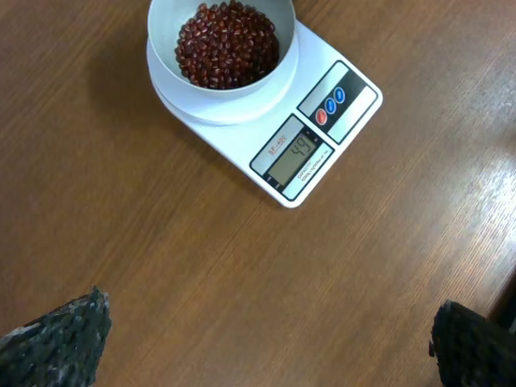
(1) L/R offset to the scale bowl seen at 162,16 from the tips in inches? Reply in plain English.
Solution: Around 3.8 in left.
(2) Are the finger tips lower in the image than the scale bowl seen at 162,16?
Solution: Yes.
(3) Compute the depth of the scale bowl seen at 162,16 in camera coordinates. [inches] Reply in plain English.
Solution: Roughly 11.5 in.
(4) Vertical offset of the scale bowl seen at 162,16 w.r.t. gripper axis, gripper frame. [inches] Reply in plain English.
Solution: Go 3.1 in up.
